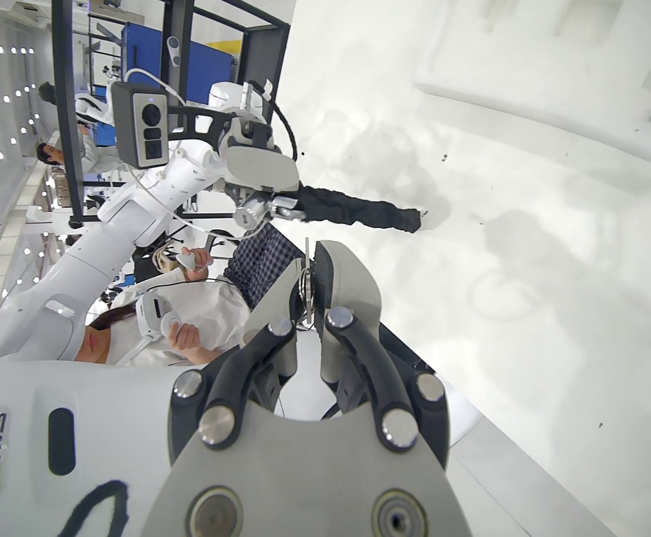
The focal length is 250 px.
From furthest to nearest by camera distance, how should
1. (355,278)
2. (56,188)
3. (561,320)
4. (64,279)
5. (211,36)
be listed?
(56,188)
(211,36)
(64,279)
(561,320)
(355,278)

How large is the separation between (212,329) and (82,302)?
0.410 meters

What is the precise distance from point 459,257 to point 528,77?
8.70 inches

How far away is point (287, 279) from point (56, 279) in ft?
1.729

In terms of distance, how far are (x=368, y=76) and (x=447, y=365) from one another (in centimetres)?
50.2

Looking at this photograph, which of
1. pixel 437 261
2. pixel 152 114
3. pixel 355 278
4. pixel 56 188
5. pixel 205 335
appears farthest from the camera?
pixel 56 188

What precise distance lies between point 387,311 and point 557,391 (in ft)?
0.826

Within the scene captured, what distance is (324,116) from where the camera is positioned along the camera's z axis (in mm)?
502

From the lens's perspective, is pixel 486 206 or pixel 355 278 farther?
pixel 486 206

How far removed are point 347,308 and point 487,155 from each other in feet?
1.099

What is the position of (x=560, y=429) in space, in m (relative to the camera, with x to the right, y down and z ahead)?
(0.306, 0.218, 0.264)

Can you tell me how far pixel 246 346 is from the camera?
79mm

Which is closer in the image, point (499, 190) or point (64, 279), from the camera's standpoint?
point (499, 190)

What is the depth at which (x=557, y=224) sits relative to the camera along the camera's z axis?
0.838 ft

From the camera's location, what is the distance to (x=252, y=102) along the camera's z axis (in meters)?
0.293

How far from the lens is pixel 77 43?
10.675 feet

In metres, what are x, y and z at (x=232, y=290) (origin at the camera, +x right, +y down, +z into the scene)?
(-0.307, 0.124, 0.881)

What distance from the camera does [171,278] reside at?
2.837 feet

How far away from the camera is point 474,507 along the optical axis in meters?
0.917

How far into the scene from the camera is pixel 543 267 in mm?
270

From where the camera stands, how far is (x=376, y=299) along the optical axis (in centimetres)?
9.4

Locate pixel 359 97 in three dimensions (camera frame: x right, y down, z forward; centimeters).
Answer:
(7.8, -28.6, 43.1)

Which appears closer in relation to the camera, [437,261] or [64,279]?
[437,261]
